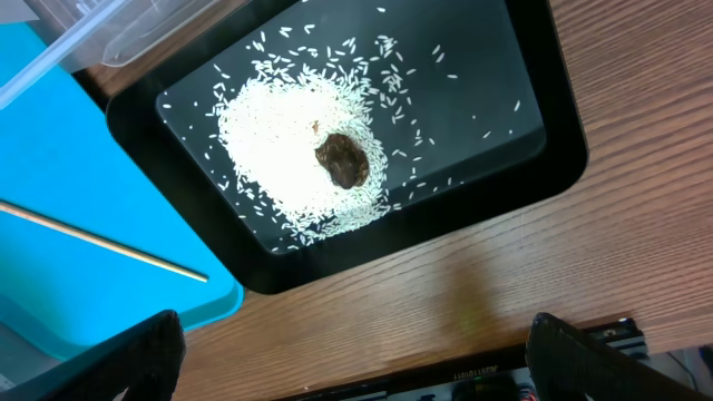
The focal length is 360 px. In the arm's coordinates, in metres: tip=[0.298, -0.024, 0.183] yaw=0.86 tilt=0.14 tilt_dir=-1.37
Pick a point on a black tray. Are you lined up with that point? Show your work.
Black tray: at (524, 133)
Where the gripper would land: (377, 114)
Offset right in the picture ≈ 0.102 m
Offset up in the picture ≈ -0.010 m
Picture right, in the arm's axes = (cos(yaw), sin(yaw)) = (cos(0.86), sin(0.86)) = (0.652, 0.758)
Picture up, in the arm's axes = (-sin(yaw), cos(yaw)) = (-0.758, 0.652)
Move = offset right * picture right + offset up * picture up = 0.102 * (0.652, 0.758) + (-0.010) * (-0.758, 0.652) = (0.074, 0.071) m
Goal = tip + move = (0.298, -0.024) + (0.074, 0.071) = (0.372, 0.047) m
Length of the move = sqrt(0.074^2 + 0.071^2) = 0.103 m
Lined up (within 0.02 m)? 0.103 >= 0.02, so no
